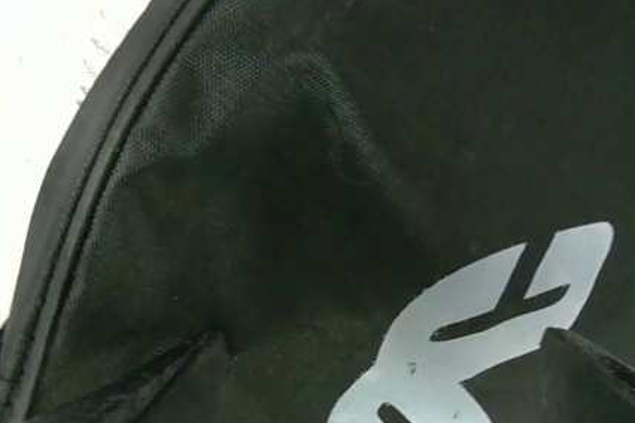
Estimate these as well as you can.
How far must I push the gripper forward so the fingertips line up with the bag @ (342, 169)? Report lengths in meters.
0.017
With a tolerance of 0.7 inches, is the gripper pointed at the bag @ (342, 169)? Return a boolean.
false
